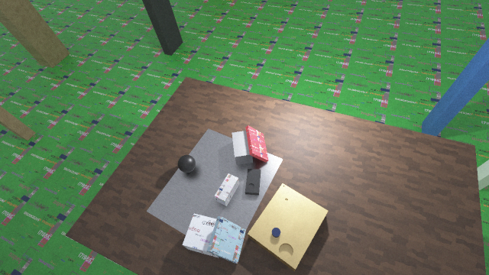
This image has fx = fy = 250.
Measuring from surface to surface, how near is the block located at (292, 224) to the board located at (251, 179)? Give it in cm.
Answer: 5.3
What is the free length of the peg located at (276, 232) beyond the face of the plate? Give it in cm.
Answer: 1.1
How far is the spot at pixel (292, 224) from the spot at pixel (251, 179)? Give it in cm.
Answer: 21.1
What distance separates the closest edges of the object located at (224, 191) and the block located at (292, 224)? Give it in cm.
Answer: 12.2
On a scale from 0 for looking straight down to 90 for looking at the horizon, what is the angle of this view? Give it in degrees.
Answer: 35
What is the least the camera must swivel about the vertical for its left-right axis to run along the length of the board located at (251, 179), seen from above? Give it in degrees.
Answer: 84
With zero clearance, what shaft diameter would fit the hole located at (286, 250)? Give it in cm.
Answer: 4.2
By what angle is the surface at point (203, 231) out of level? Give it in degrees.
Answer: 0
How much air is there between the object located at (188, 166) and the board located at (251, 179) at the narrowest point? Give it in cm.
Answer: 19.7
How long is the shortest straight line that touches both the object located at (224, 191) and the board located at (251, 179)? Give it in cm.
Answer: 2.5
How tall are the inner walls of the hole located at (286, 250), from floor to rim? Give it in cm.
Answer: 1.1
